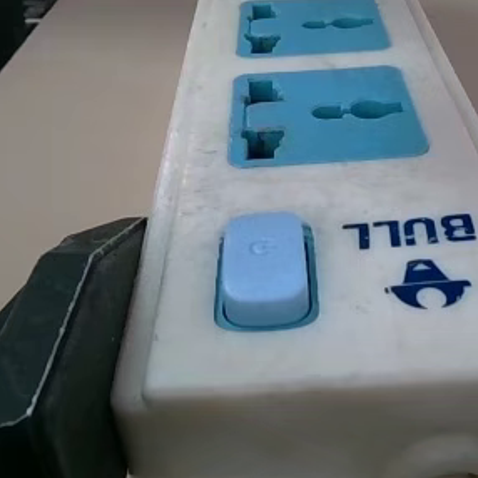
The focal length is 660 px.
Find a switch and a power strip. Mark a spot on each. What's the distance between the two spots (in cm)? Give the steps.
Switch: at (266, 293), depth ≈ 7.6 cm
Power strip: at (355, 330), depth ≈ 7.6 cm
Difference in the image plane ≈ 1.1 cm
Depth difference = 7.6 − 7.6 = 0.0 cm
Straight-line distance = √(difference in the image plane² + depth difference²) = √(1.1² + 0.0²) = 1.1 cm
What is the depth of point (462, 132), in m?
0.112
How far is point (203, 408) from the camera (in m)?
0.071
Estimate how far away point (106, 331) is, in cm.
7.2
